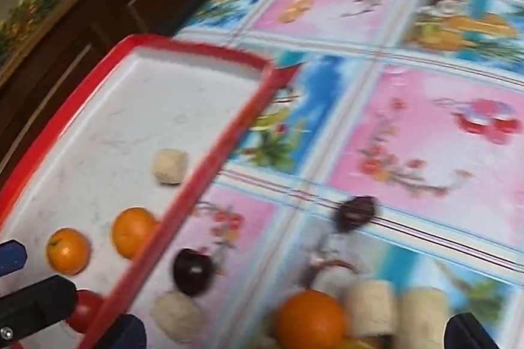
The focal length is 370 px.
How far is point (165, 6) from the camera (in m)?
1.063
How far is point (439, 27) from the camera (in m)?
0.275
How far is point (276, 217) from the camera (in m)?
0.230
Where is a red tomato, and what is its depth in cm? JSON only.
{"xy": [88, 303], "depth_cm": 20.8}
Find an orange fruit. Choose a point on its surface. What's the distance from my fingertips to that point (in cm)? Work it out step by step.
Where the fingertips would meet: at (296, 317), depth ≈ 12.9 cm
Orange fruit: at (309, 327), depth ≈ 16.3 cm
Ahead = object depth - fingertip depth = 16.3 - 12.9 = 3.4 cm
Right of the fingertips ≈ 0.6 cm
Down from the fingertips ≈ 1.5 cm
Distance = √(ahead² + right² + down²) = √(3.4² + 0.6² + 1.5²) = 3.8 cm
